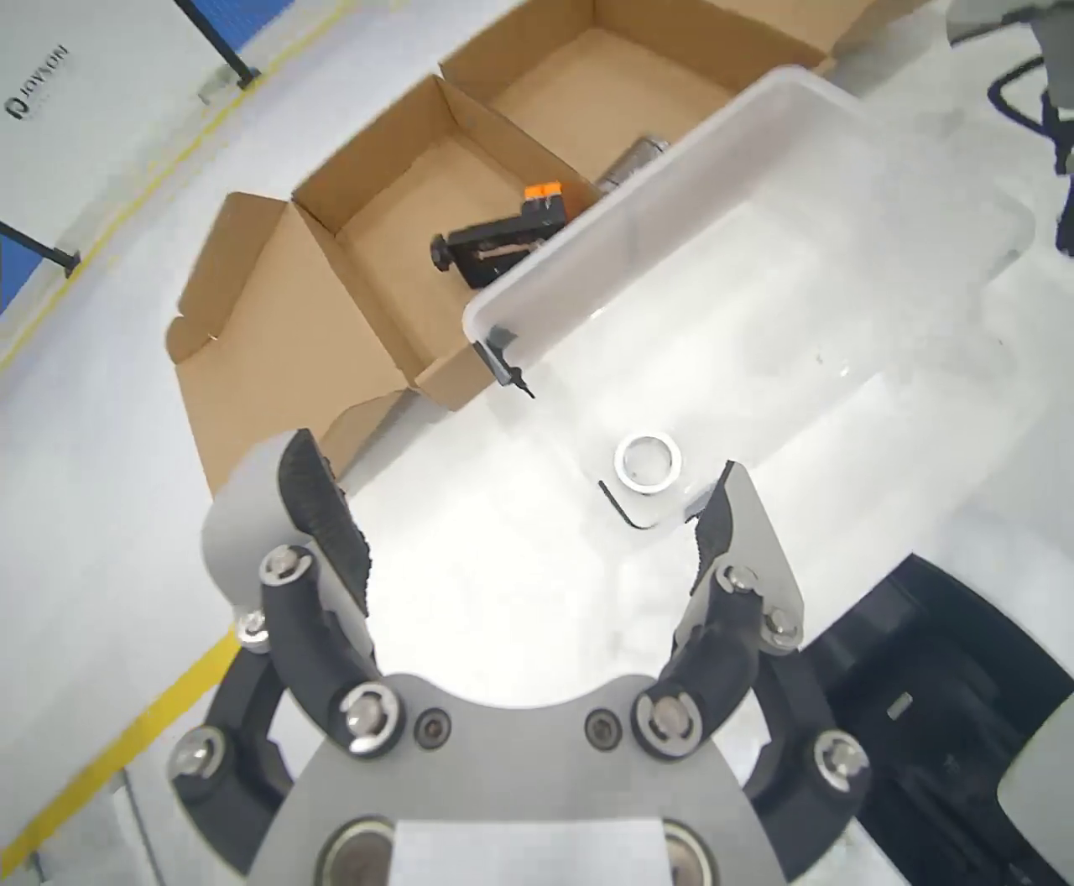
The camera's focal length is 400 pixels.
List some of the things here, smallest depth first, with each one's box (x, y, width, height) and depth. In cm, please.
- clear plastic bin: [463, 69, 571, 459]; 31.8 cm
- black orange device: [430, 181, 140, 108]; 37.8 cm
- cardboard box: [167, 77, 431, 415]; 38.5 cm
- cardboard box: [441, 0, 482, 181]; 43.0 cm

